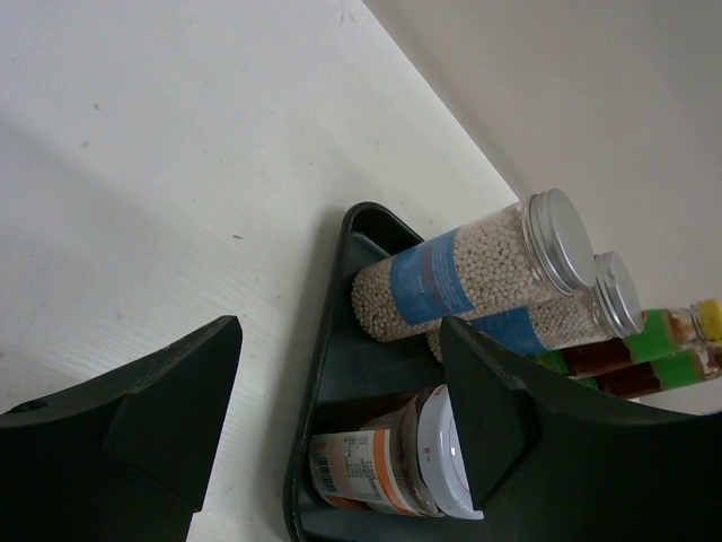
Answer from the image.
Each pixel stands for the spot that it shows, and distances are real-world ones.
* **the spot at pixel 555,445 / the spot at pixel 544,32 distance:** 547 mm
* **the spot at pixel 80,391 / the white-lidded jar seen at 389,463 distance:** 156 mm
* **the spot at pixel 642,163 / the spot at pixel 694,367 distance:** 329 mm
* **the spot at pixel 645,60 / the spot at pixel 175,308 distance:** 551 mm
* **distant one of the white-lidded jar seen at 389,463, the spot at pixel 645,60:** the spot at pixel 645,60
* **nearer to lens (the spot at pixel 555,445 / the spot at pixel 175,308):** the spot at pixel 555,445
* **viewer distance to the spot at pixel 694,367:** 361 mm
